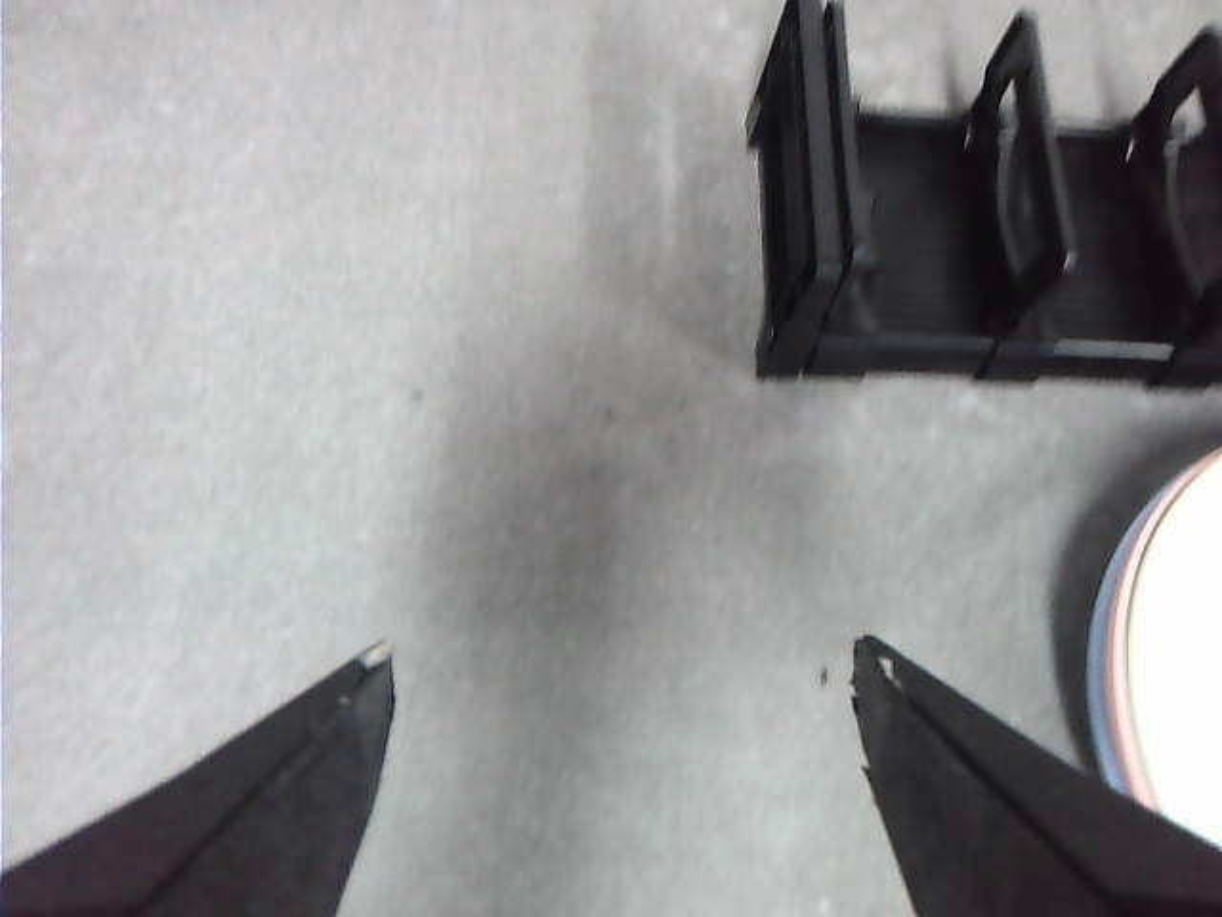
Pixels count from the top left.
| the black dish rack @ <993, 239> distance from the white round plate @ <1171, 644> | 17.0 cm |
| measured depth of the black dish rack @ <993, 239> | 35.6 cm |
